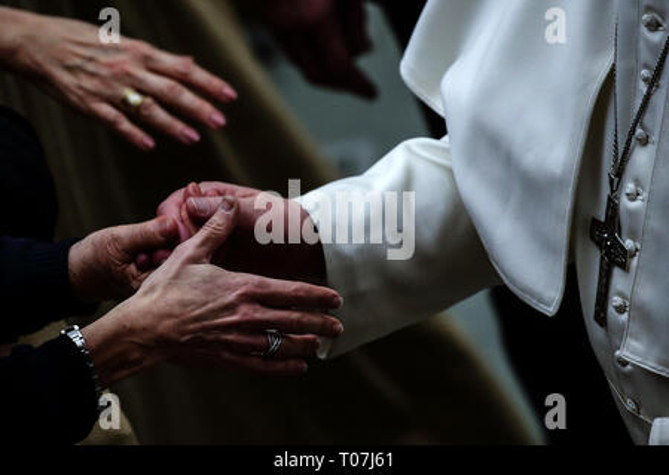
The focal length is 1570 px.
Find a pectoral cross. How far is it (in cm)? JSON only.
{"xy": [608, 254], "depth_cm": 127.1}
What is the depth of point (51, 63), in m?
1.615
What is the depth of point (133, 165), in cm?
176.9
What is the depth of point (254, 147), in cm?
183.3
